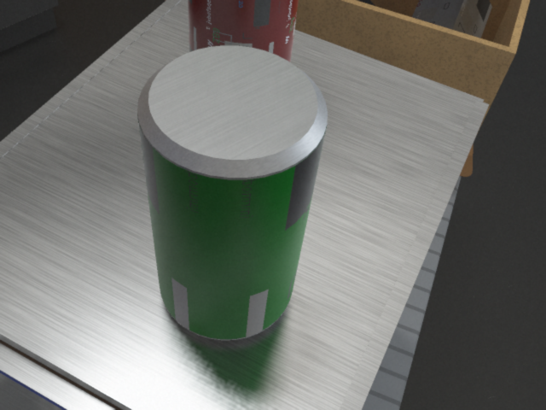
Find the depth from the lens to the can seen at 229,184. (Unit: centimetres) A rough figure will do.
19
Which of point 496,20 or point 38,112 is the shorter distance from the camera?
point 38,112
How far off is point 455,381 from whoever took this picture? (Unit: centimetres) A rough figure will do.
162
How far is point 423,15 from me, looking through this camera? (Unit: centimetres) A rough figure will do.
78
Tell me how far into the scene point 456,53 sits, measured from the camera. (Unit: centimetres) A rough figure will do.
62
